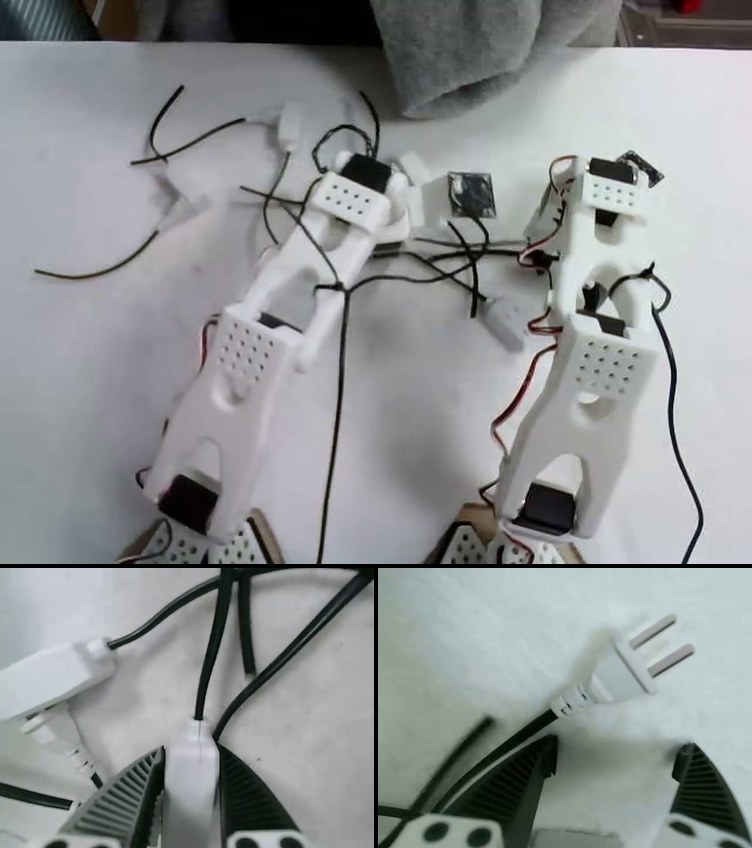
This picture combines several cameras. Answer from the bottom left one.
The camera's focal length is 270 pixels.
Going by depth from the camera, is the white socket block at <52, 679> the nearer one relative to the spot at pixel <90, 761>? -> Yep
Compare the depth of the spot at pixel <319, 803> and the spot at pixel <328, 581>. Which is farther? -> The spot at pixel <319, 803>
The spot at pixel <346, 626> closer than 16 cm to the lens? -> Yep
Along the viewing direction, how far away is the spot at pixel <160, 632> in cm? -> Approx. 9.7 cm
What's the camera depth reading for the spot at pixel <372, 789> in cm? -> Approx. 10.5 cm
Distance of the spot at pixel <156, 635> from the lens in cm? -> Approx. 9.8 cm
